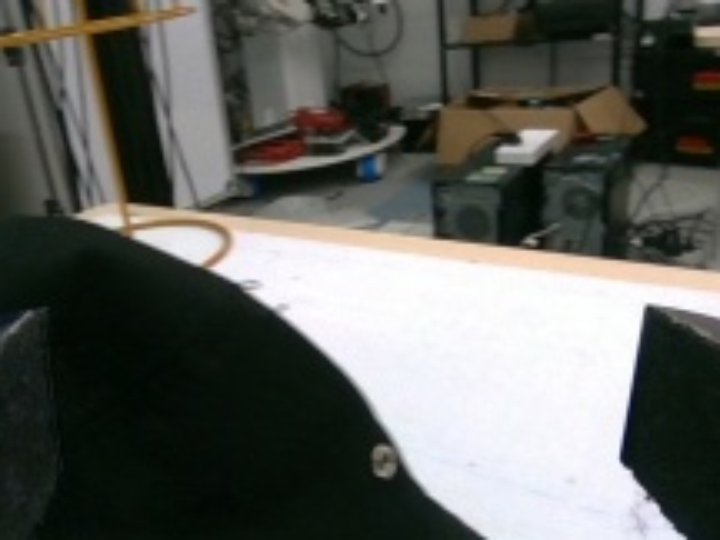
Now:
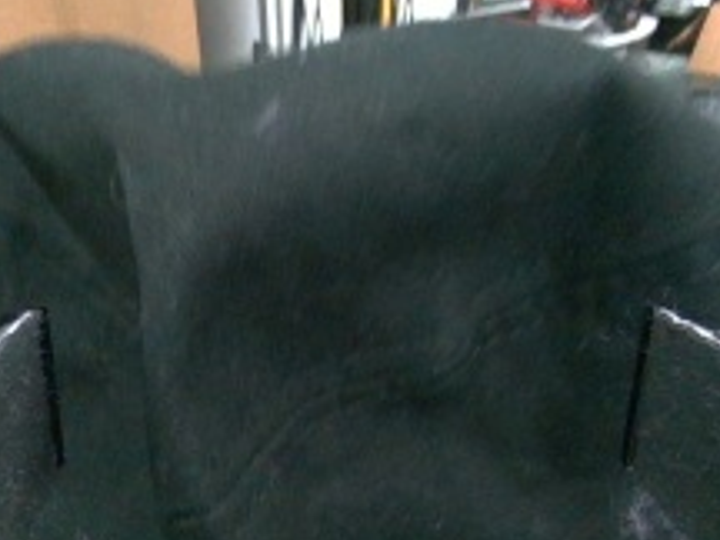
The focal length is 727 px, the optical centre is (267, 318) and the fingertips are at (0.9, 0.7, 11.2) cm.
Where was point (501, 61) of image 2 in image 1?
[4, 255]
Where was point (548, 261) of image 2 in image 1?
[107, 382]
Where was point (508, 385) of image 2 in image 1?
[109, 476]
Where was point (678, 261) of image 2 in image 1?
[183, 362]
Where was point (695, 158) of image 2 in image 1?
[166, 293]
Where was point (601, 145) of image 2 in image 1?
[99, 298]
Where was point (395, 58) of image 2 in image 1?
out of view
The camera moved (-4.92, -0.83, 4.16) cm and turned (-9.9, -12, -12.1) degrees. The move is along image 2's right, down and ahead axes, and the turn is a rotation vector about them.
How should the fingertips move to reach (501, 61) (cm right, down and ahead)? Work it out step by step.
Same point in image 1: (4, 255)
Lens distortion: small
Corrected for the turn = (4, 255) rotated by (9.9, 12, 12.1) degrees = (191, 94)
Shift in x = 191 - 501 = -310 px
Pixels from centre = 191 - 267 = -76 px
Depth = (focal length * move right - pixels from centre * move ahead) / shift = (727 * (-4.92) - (-76) * 4.16) / (-310) = (-3576.84 - (-316.16)) / (-310) = -3260.68 / (-310) = 10.5 cm
Right of the camera = (x - centre x) * depth / focal length = (501 - 267) * 10.5 / 727 = 3.4 cm
Down from the camera = (y - centre y) * depth / focal length = (61 - 318) * 10.5 / 727 = -3.7 cm
From the fingertips = (right, down, depth) - fingertips = (3.4, -3.7, 10.5) - (0.9, 0.7, 11.2) = (2.5, -4.4, -0.7) cm
Is that point where the fingertips would close? no
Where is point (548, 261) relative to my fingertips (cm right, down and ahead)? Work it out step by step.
Same point in image 1: (107, 382)
Lens distortion: small
Corrected for the turn = (107, 382) rotated by (9.9, 12, 12.1) degrees = (264, 238)
Shift in x = 264 - 548 = -284 px
Pixels from centre = 264 - 267 = -3 px
Depth = (focal length * move right - pixels from centre * move ahead) / shift = (727 * (-4.92) - (-3) * 4.16) / (-284) = (-3576.84 - (-12.48)) / (-284) = -3564.36 / (-284) = 12.6 cm
Right of the camera = (x - centre x) * depth / focal length = (548 - 267) * 12.6 / 727 = 4.9 cm
Down from the camera = (y - centre y) * depth / focal length = (261 - 318) * 12.6 / 727 = -1.0 cm
From the fingertips = (right, down, depth) - fingertips = (4.9, -1.0, 12.6) - (0.9, 0.7, 11.2) = (4.0, -1.7, 1.4) cm
Is that point where the fingertips would close? no
